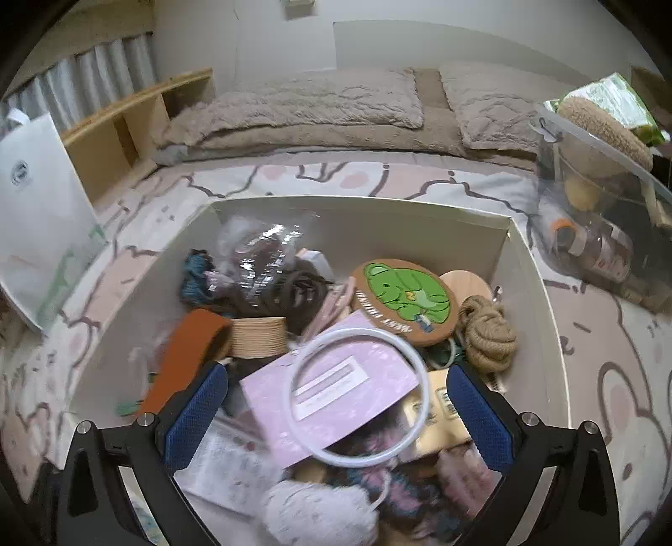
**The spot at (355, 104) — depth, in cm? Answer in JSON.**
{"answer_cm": 53.0}

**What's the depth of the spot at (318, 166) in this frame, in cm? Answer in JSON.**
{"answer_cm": 48.5}

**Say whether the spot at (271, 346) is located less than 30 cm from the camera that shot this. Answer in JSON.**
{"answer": true}

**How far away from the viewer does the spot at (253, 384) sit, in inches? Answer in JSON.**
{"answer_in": 6.1}

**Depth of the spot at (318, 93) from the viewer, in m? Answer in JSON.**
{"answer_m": 0.556}

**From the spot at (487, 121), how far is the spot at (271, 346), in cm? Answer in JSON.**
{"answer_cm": 67.7}

